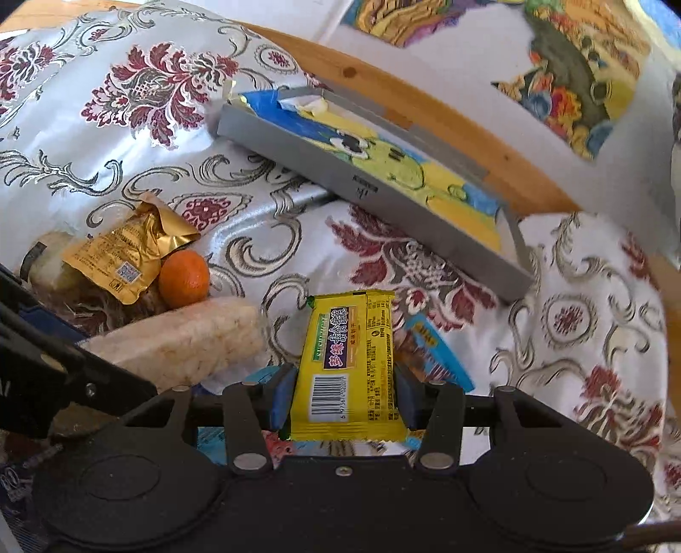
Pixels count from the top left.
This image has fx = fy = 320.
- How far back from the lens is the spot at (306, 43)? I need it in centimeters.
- approx. 41.1 cm
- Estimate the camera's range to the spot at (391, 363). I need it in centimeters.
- approx. 14.3 cm
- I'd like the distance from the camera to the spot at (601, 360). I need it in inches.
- approx. 8.1 in
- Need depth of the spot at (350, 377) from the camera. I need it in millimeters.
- approx. 139 mm
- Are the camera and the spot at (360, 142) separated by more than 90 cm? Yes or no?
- no
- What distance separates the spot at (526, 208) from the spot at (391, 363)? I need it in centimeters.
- approx. 45.2 cm
